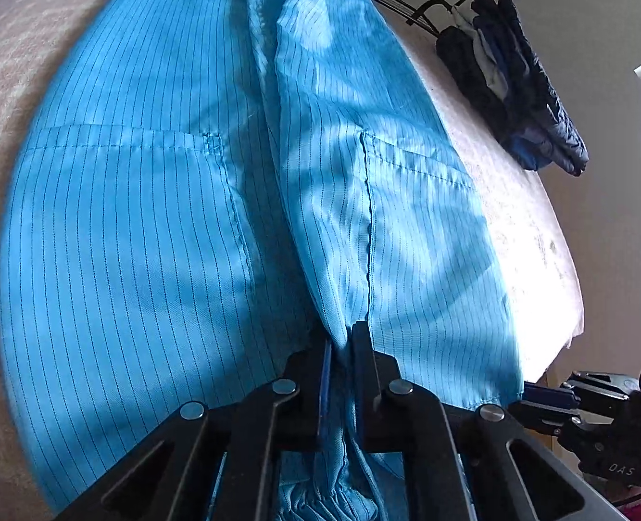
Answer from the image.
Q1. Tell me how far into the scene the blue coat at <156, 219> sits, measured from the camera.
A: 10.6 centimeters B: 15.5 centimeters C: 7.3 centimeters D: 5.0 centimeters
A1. A

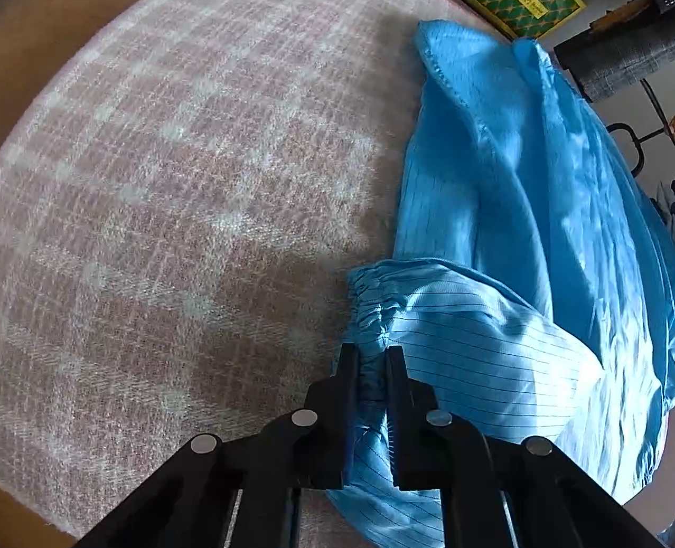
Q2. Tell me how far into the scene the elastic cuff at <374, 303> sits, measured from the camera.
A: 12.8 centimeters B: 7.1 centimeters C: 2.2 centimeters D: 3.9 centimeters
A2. A

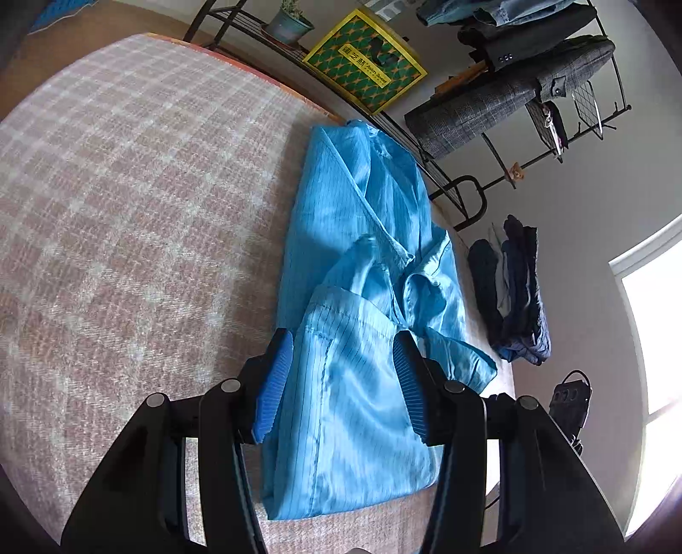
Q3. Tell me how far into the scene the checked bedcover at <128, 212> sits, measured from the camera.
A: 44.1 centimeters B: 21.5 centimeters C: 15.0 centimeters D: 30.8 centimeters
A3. C

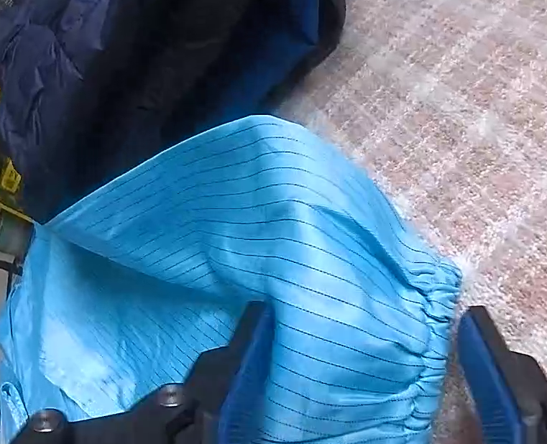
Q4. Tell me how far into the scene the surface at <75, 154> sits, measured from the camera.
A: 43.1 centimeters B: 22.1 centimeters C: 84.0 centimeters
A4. B

